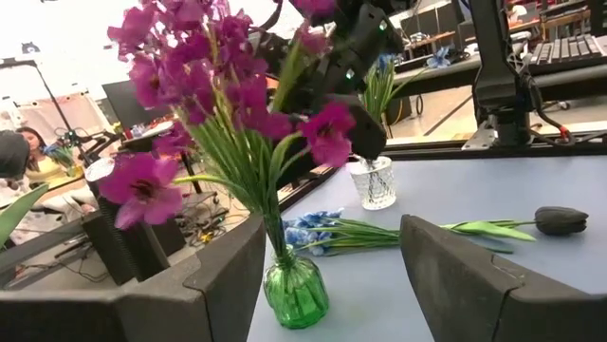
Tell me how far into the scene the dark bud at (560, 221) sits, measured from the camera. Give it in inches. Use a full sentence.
Relative to the camera, the dark bud at (560, 221) sits at a depth of 13.2 in.
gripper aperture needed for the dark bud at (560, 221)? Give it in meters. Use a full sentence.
The breadth of the dark bud at (560, 221) is about 0.031 m.
